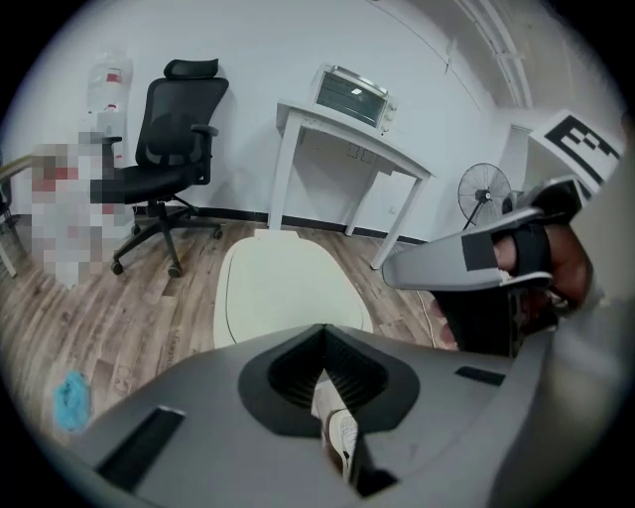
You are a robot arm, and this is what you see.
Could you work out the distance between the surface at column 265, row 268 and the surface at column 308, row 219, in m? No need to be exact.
Roughly 1.08 m
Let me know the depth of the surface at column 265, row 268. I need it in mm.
Roughly 226 mm
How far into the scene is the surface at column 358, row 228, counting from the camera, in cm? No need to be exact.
Roughly 146 cm
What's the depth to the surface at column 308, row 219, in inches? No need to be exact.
Roughly 50 in
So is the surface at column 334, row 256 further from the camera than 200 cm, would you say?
No
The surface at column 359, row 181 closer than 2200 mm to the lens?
Yes
